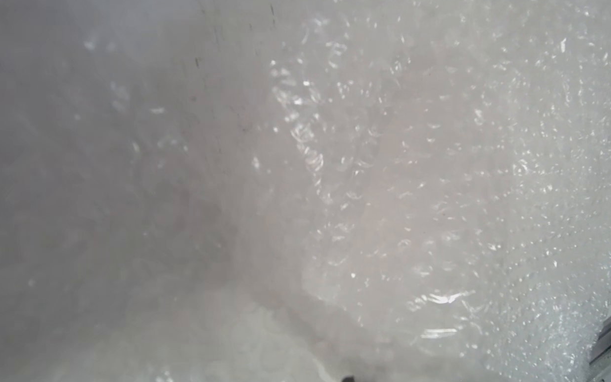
Find the distance between point 84,187 and the camera. I need it in millimeters. Answer: 92 millimetres.
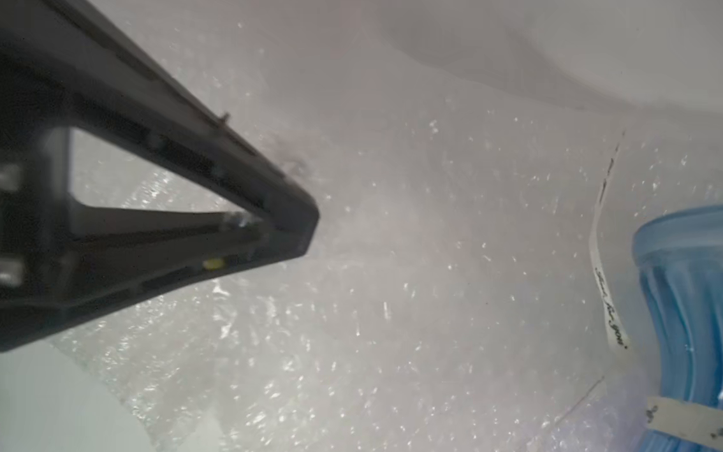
Find the distance between point 455,259 and the camera. I need it in millimeters. Answer: 207 millimetres.
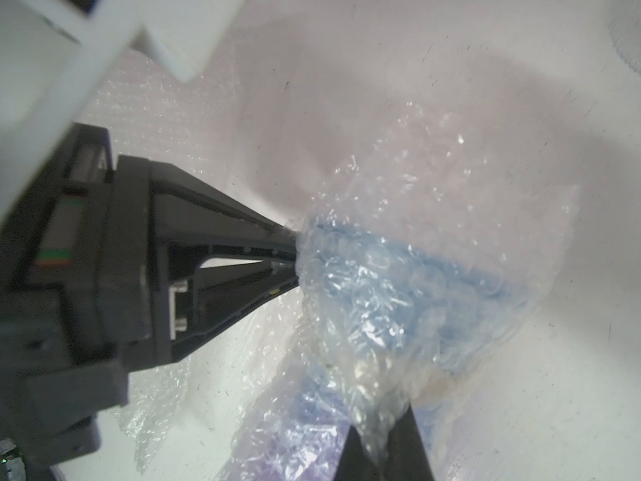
Find the distance between point 562,395 and the camera. I need it in millimeters. Answer: 128 millimetres.
